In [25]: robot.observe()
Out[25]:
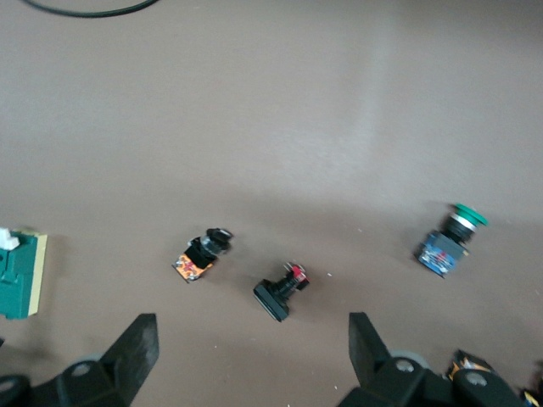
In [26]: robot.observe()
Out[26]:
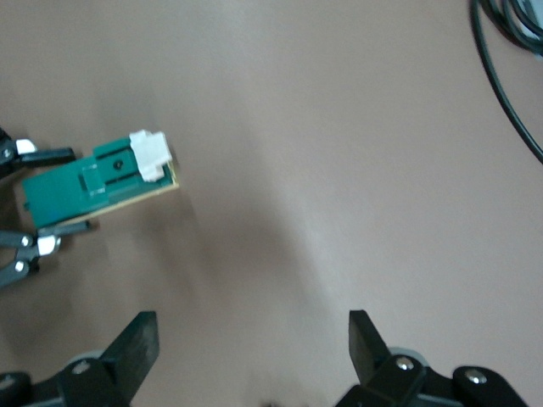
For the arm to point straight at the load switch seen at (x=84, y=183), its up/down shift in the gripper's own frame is six centimetres up.
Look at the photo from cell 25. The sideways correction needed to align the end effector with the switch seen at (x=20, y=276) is thirty-four centimetres to the left.
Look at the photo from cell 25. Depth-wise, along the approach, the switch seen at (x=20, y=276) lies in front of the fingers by twenty-eight centimetres.
